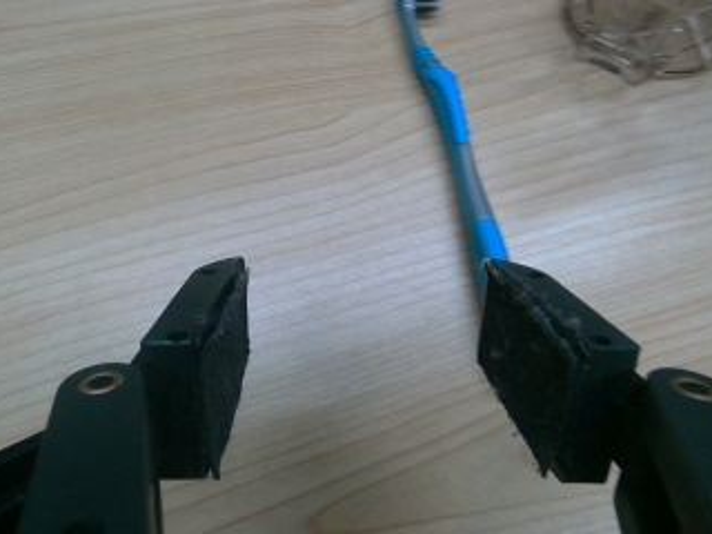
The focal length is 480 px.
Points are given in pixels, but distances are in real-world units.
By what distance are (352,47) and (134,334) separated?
0.469 ft

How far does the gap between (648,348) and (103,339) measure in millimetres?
163

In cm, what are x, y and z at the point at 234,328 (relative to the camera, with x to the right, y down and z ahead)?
(-2.3, 1.2, 9.0)

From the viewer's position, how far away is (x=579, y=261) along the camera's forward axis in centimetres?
16.1

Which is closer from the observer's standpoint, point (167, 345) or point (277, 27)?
point (167, 345)

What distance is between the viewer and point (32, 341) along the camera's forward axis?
139 millimetres

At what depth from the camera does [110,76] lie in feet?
0.619

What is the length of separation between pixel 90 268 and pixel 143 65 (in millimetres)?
93

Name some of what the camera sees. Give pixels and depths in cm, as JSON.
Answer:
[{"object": "toothbrush", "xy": [457, 134], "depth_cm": 17.0}]

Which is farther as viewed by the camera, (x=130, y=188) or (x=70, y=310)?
(x=130, y=188)

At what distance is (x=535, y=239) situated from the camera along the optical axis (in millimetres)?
164

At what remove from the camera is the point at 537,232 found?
0.541 feet

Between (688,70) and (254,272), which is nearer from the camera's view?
(254,272)

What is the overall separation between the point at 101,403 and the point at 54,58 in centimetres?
19.3

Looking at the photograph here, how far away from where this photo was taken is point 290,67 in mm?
195

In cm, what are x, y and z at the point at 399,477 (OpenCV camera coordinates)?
(1.1, 5.6, 12.9)

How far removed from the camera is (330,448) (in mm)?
131

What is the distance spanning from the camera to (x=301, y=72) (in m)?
0.194
